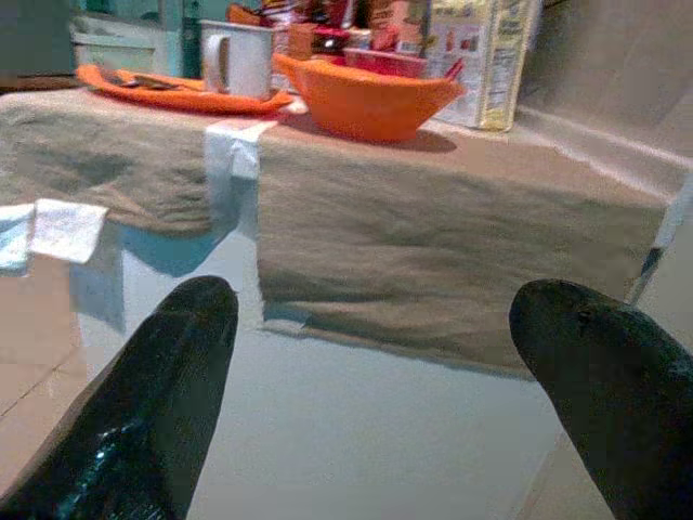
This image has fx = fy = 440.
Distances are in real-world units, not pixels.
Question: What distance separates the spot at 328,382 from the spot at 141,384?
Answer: About 445 millimetres.

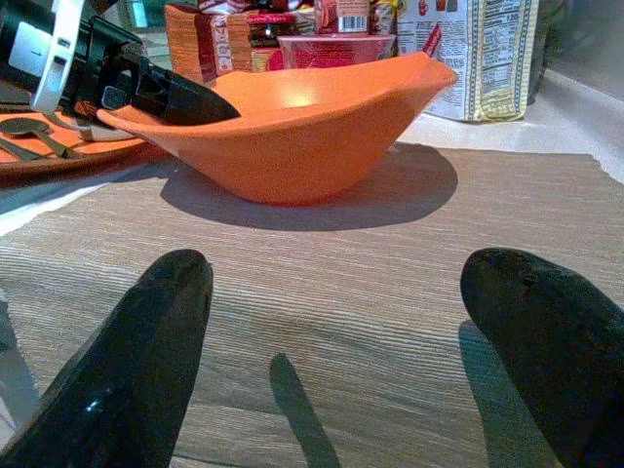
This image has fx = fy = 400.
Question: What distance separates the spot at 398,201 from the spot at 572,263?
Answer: About 90 millimetres.

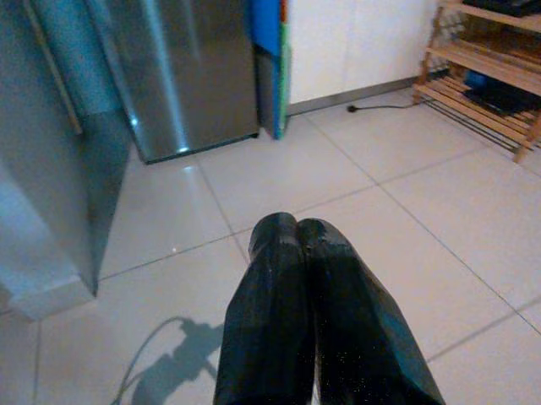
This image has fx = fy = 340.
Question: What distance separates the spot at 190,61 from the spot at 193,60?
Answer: About 12 millimetres.

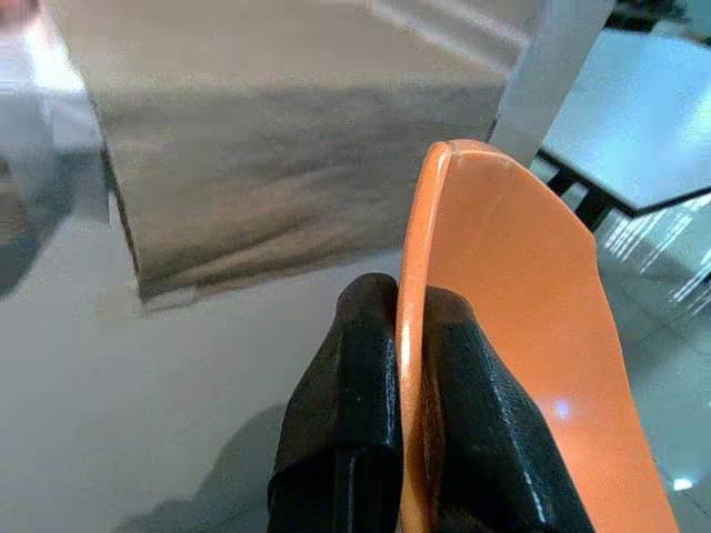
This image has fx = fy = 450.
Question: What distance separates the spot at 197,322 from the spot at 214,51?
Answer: About 232 millimetres.

